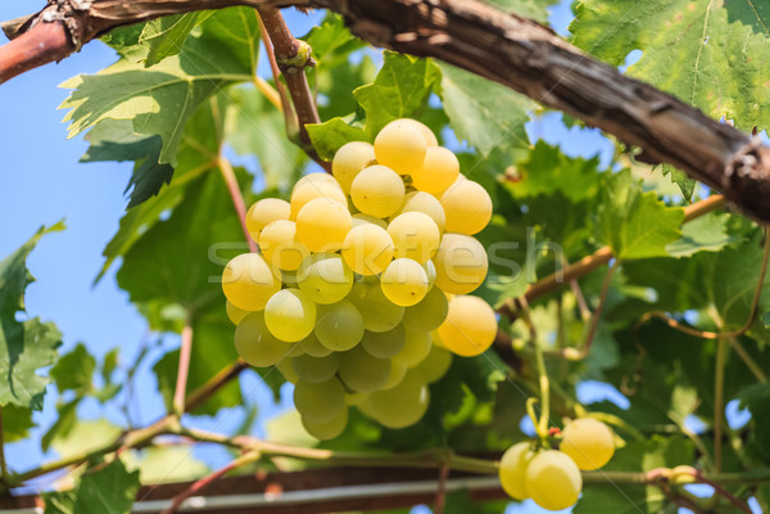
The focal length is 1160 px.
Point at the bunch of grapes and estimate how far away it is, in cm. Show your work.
Pixel: (366, 279)
Edge pixels: (302, 420), (433, 135)
Apparent span = √((433 − 302)² + (420 − 135)²) = 314 px
Physical span ≈ 10.4 cm
Depth = focal length × physical span / apparent span = 1160 × 10.4 / 314 = 38.4 cm
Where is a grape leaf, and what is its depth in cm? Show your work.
Pixel: (635, 219)
Edge pixels: (603, 188), (666, 255)
Apparent span = √((666 − 603)² + (255 − 188)²) = 92 px
Physical span ≈ 3.6 cm
Depth = focal length × physical span / apparent span = 1160 × 3.6 / 92 = 45.4 cm
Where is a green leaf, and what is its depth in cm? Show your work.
Pixel: (170, 82)
Edge pixels: (69, 129), (257, 39)
Apparent span = √((257 − 69)² + (129 − 39)²) = 208 px
Physical span ≈ 7.6 cm
Depth = focal length × physical span / apparent span = 1160 × 7.6 / 208 = 42.4 cm
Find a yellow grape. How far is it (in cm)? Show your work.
Pixel: (469, 327)
Edge pixels: (460, 355), (478, 297)
Apparent span = √((478 − 460)² + (355 − 297)²) = 61 px
Physical span ≈ 2.2 cm
Depth = focal length × physical span / apparent span = 1160 × 2.2 / 61 = 41.8 cm
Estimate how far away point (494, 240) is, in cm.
50.7
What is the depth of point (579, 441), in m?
0.420
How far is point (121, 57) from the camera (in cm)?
43.7
